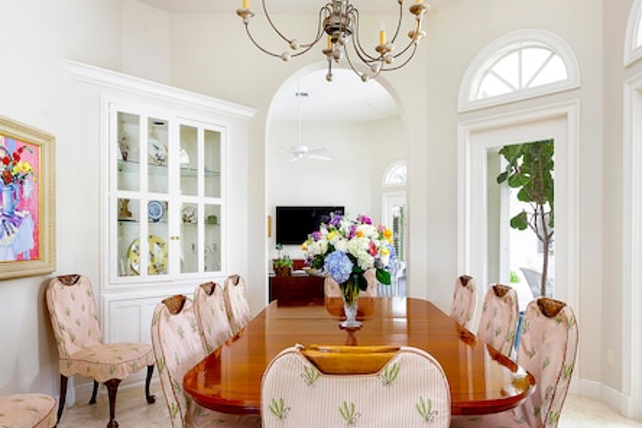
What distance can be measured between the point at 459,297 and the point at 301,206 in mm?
5837

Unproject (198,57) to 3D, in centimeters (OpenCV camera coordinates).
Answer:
(-116, -149, 421)

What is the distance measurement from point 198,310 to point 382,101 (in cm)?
588

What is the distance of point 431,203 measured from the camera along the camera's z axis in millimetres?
4046

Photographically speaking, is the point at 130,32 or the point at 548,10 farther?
the point at 130,32

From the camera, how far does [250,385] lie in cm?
132

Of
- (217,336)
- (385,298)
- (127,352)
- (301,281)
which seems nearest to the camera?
(217,336)

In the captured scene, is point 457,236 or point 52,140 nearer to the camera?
point 52,140

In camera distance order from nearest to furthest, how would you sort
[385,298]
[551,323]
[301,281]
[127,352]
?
[551,323]
[127,352]
[385,298]
[301,281]

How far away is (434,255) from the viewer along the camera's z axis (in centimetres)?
399

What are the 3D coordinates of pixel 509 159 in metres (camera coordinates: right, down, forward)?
(1.64, -0.46, 3.63)

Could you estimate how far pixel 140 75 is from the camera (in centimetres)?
402

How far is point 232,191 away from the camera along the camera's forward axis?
13.0ft

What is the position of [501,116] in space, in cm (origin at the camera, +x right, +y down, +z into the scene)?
(153, -81, 357)

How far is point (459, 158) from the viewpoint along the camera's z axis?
12.5ft

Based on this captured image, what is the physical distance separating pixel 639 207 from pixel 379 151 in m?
5.79

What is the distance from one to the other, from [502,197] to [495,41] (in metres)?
1.33

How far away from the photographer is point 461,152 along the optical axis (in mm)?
3814

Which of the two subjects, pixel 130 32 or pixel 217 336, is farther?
pixel 130 32

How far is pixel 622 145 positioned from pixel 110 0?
4186 millimetres

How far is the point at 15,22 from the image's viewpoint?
2676 mm

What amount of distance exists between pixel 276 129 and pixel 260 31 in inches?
170

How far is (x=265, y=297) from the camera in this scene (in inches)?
163
